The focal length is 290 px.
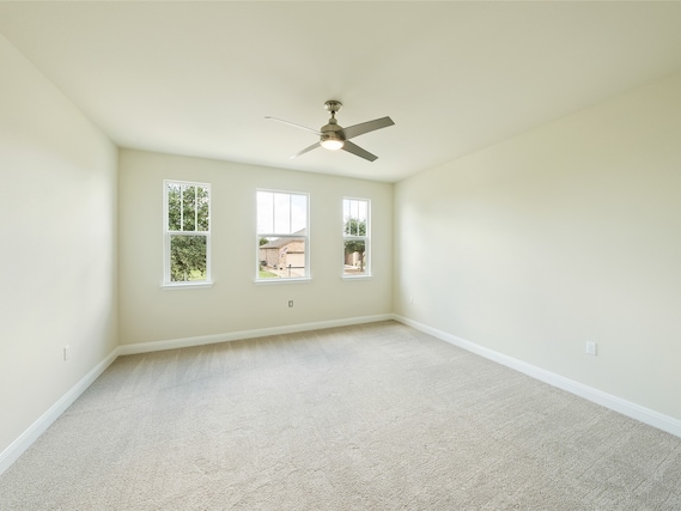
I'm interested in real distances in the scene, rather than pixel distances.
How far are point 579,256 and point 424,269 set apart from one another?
2.18 m

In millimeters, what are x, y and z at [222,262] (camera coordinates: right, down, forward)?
(-1698, 102, 4129)

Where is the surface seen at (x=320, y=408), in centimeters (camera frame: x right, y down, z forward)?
(-17, 132, 246)

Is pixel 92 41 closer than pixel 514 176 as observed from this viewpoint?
Yes

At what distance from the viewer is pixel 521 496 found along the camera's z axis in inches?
62.7

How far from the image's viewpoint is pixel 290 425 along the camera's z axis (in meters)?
2.23

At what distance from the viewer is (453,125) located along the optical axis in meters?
2.92

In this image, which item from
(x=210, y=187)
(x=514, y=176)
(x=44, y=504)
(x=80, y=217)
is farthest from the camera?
(x=210, y=187)

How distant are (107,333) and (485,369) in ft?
14.2

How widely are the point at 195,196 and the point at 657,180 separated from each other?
15.8 feet

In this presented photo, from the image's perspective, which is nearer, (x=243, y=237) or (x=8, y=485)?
(x=8, y=485)

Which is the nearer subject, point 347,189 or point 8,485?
point 8,485

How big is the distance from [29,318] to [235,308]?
2335mm

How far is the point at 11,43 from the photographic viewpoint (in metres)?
1.81

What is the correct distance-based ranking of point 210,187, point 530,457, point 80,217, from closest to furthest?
point 530,457 → point 80,217 → point 210,187

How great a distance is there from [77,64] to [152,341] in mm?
3096

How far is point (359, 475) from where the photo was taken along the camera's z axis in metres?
1.73

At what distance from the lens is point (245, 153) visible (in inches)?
149

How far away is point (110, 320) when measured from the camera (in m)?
3.39

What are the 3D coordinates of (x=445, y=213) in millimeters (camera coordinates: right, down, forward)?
(1558, -619, 4219)

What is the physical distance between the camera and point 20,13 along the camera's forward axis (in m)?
1.59

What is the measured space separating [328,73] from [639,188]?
2.62 m

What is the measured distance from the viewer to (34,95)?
2023 millimetres
